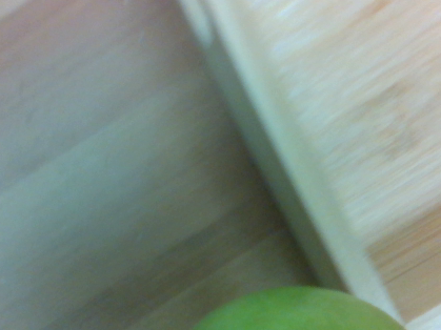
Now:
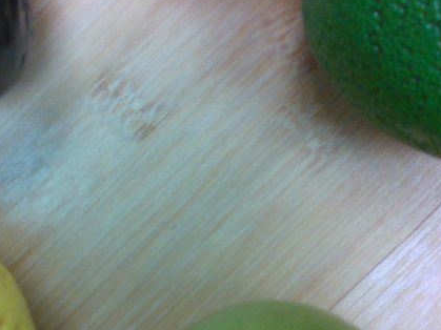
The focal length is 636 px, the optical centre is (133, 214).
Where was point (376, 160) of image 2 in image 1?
out of view
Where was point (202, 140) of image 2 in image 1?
out of view
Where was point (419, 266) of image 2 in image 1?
out of view
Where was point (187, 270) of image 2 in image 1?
out of view
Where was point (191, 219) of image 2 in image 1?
out of view
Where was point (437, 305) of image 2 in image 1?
out of view
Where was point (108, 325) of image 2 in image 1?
out of view
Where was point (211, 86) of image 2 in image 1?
out of view
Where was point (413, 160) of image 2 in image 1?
out of view
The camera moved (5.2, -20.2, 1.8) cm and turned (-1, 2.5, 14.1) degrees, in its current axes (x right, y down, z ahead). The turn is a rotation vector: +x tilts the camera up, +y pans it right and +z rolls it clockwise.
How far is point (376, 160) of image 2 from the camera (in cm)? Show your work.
In image 1: out of view, so can't triangulate
Estimated depth ≈ 15.2 cm
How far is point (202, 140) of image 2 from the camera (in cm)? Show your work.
In image 1: out of view, so can't triangulate
Estimated depth ≈ 14.8 cm
